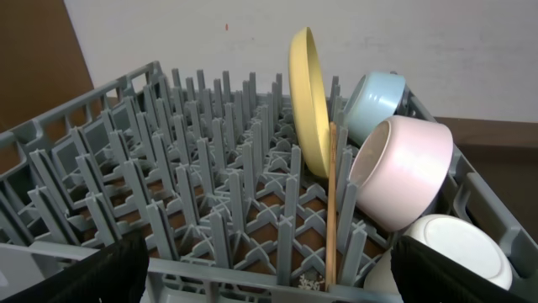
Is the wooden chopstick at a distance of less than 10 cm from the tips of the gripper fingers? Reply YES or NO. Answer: NO
